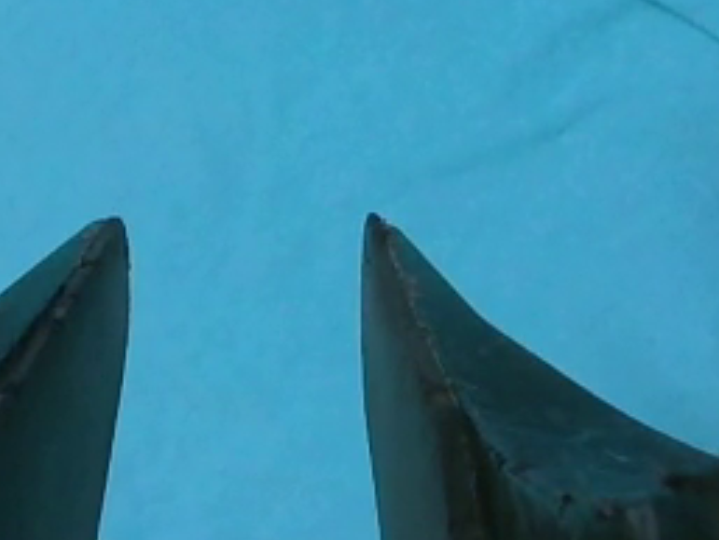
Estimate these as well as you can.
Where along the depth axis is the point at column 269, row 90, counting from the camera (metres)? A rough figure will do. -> The range from the camera to the point at column 269, row 90 is 0.31 m.
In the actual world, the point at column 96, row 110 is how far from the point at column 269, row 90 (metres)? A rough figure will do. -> The point at column 269, row 90 lies at a distance from the point at column 96, row 110 of about 0.06 m.
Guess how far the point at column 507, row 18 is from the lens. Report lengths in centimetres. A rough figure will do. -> The point at column 507, row 18 is at a depth of 29 cm.
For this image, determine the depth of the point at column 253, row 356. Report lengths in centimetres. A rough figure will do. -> The point at column 253, row 356 lies at roughly 32 cm from the camera.
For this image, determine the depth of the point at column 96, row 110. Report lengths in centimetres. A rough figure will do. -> The point at column 96, row 110 has a depth from the camera of 32 cm.
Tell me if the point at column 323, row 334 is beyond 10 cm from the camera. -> Yes.
